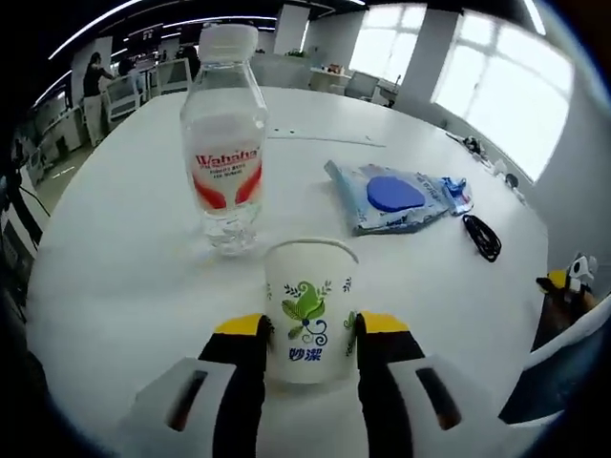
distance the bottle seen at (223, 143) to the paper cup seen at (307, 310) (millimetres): 99
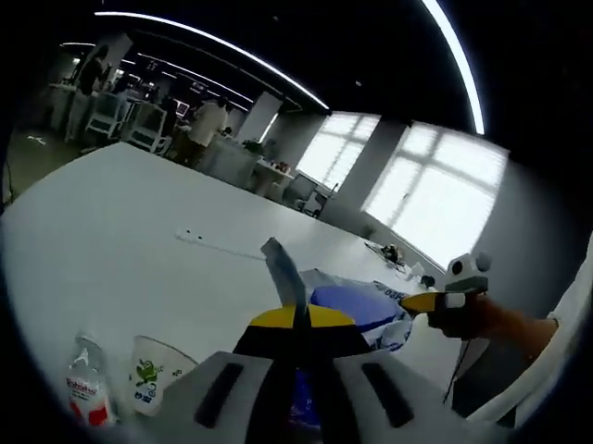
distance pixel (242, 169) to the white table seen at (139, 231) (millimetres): 1343
